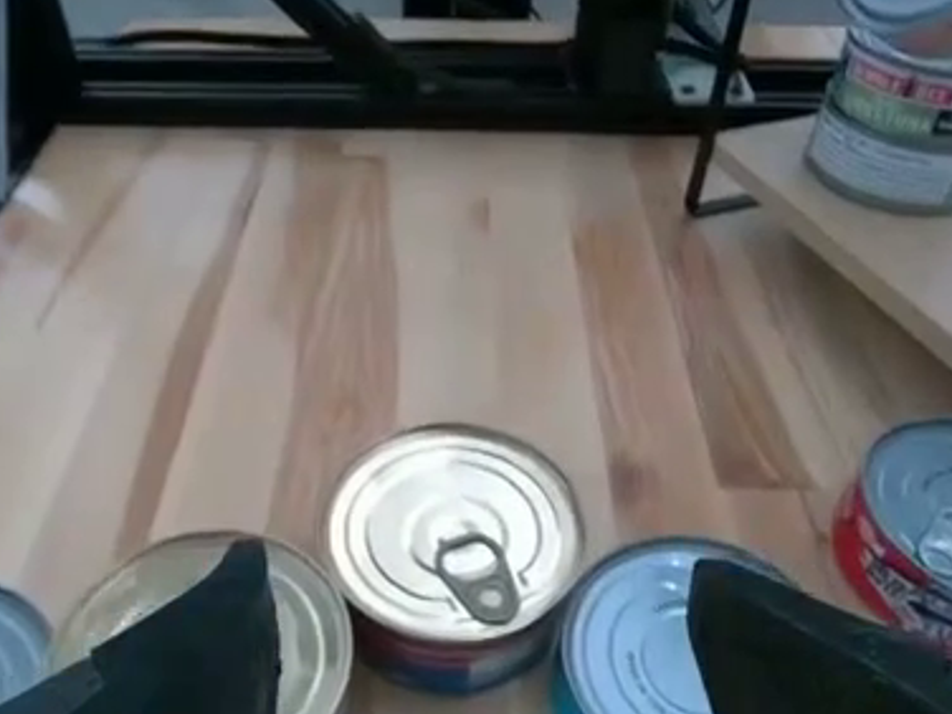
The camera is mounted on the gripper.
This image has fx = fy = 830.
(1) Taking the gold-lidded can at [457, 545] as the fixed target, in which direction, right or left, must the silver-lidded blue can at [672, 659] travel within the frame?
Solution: left
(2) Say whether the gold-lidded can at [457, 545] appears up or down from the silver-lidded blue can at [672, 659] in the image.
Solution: up
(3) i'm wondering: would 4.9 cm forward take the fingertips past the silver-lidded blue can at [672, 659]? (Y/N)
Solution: N
